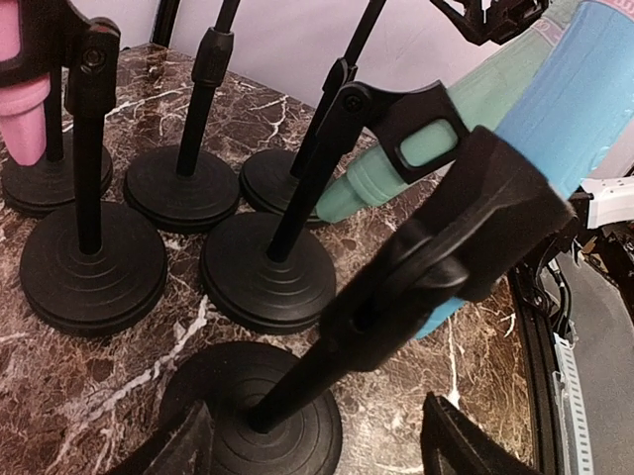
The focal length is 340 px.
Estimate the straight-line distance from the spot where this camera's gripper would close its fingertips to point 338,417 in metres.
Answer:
0.117

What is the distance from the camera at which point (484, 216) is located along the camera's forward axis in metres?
0.079

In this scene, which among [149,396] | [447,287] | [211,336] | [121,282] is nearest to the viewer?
[447,287]

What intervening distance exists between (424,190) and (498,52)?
1.213 feet

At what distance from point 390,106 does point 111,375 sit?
0.722ft

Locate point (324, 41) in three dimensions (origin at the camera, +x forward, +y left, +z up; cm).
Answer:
(54.0, -2.8, 35.5)

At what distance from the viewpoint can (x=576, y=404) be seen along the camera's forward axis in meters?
0.293

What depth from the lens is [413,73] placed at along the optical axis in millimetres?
537

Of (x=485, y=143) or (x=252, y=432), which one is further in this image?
(x=252, y=432)

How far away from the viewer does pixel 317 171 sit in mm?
196

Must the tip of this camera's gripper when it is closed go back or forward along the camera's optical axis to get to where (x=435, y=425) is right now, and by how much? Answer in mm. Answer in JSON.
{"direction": "back", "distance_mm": 17}

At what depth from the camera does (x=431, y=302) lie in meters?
0.077

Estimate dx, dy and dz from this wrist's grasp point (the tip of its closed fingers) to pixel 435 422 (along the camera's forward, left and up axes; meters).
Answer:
(-0.017, -0.030, 0.007)

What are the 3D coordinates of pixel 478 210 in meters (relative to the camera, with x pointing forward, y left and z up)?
(0.080, -0.044, 0.007)

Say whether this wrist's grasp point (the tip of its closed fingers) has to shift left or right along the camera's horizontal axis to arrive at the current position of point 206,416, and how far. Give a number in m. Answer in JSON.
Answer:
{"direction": "left", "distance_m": 0.031}

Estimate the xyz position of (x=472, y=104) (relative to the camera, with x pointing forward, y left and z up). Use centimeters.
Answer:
(13.9, -7.7, 6.4)

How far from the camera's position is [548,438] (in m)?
0.248

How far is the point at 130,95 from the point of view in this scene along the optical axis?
37.6cm

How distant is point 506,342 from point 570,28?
1.133ft

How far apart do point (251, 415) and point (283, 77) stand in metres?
0.593

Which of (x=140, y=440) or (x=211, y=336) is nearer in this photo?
(x=140, y=440)

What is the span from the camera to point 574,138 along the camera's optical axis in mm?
71

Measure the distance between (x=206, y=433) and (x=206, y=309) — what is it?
0.160 m

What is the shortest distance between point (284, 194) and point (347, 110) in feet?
0.537

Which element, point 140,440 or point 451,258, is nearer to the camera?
point 451,258

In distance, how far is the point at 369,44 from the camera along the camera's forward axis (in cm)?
52.4

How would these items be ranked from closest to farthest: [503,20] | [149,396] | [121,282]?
[149,396] < [121,282] < [503,20]
